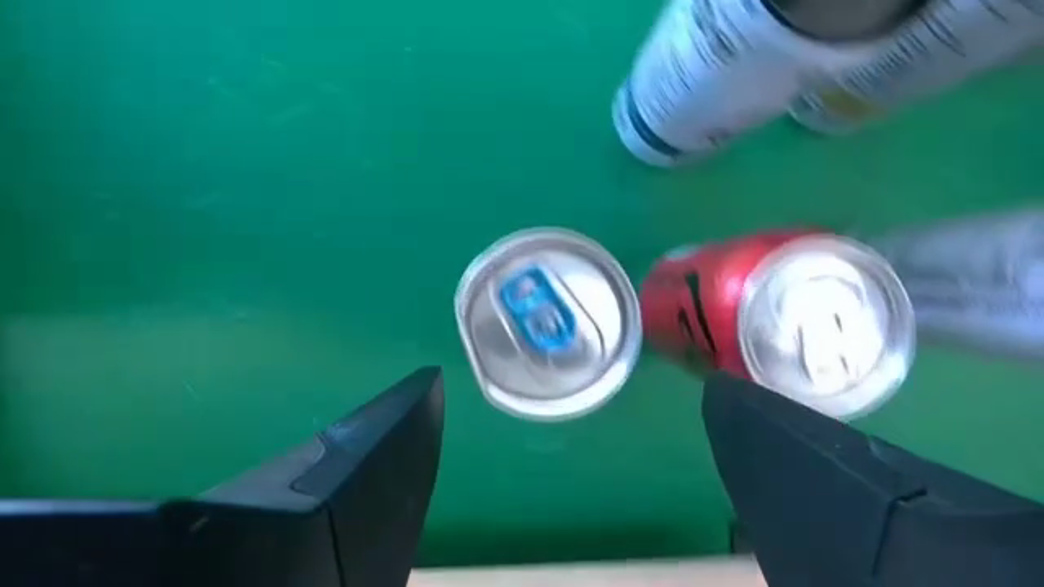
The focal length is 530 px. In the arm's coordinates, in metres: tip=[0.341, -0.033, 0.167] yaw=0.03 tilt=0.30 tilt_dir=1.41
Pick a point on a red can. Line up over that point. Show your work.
Red can: at (777, 307)
Spot straight below the gripper: (555, 360)
Gap right in the picture ≈ 0.069 m
Gap up in the picture ≈ 0.014 m
Picture right, in the arm's axes = (cos(yaw), sin(yaw)) = (cos(0.03), sin(0.03)) = (1.000, 0.030)
Picture up, in the arm's axes = (-sin(yaw), cos(yaw)) = (-0.030, 1.000)
Move = gap right × picture right + gap up × picture up = 0.069 × (1.000, 0.030) + 0.014 × (-0.030, 1.000) = (0.069, 0.016) m
New position = tip + move = (0.341, -0.033) + (0.069, 0.016) = (0.410, -0.017) m
Distance to move = √(0.069² + 0.016²) = 0.071 m
Lined up before moving (within 0.02 m)? 0.071 ≥ 0.02, so no
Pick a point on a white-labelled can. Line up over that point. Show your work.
White-labelled can: at (726, 64)
Spot straight below the gripper: (555, 360)
Gap right in the picture ≈ 0.051 m
Gap up in the picture ≈ 0.085 m
Picture right, in the arm's axes = (cos(yaw), sin(yaw)) = (cos(0.03), sin(0.03)) = (1.000, 0.030)
Picture up, in the arm's axes = (-sin(yaw), cos(yaw)) = (-0.030, 1.000)
Move = gap right × picture right + gap up × picture up = 0.051 × (1.000, 0.030) + 0.085 × (-0.030, 1.000) = (0.048, 0.087) m
New position = tip + move = (0.341, -0.033) + (0.048, 0.087) = (0.389, 0.054) m
Distance to move = √(0.048² + 0.087²) = 0.099 m
Lined up before moving (within 0.02 m)? 0.099 ≥ 0.02, so no
